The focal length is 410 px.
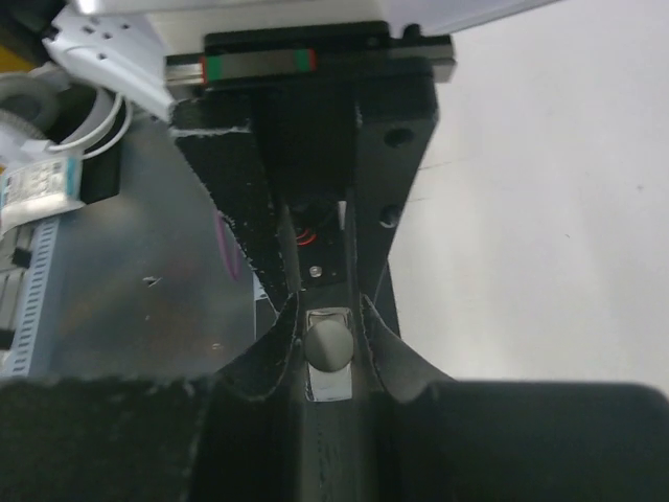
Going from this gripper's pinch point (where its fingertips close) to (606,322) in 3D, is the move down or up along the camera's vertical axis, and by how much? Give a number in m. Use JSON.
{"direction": "down", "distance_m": 0.045}

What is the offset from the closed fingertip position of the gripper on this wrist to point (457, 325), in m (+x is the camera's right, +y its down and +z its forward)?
(0.127, 0.054, 0.271)

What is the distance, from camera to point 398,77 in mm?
105

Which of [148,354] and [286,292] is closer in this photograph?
[286,292]

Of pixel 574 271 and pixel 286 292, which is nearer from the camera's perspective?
pixel 286 292

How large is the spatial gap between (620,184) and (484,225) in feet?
0.474

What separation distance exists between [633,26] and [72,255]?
0.815 meters

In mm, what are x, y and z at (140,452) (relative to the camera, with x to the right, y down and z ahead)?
(-15, 15, 31)

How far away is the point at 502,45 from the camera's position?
53.8 cm

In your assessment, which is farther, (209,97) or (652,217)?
(652,217)

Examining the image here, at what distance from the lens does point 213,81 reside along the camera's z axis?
104 mm

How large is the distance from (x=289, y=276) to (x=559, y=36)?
0.556 m

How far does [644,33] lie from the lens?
486mm

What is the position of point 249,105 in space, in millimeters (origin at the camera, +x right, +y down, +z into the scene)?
(-23, -39, 106)

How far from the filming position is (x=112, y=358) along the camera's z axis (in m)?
0.520

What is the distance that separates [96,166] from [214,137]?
2.100 ft

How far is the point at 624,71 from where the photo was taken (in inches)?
18.70

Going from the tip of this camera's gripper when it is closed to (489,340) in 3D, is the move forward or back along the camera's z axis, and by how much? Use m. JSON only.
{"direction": "forward", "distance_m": 0.258}

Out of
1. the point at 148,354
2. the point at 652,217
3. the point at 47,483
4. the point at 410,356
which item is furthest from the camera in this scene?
the point at 148,354

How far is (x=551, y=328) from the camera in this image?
395mm

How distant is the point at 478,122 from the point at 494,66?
0.302ft

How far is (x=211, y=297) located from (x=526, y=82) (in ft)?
1.569

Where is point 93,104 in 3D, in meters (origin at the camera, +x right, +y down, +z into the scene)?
(-0.398, -0.250, 0.664)

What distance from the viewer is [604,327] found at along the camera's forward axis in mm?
383

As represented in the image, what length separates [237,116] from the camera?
4.10 inches

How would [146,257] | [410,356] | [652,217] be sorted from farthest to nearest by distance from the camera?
[146,257] → [652,217] → [410,356]

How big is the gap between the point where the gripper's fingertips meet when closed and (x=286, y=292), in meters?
0.019
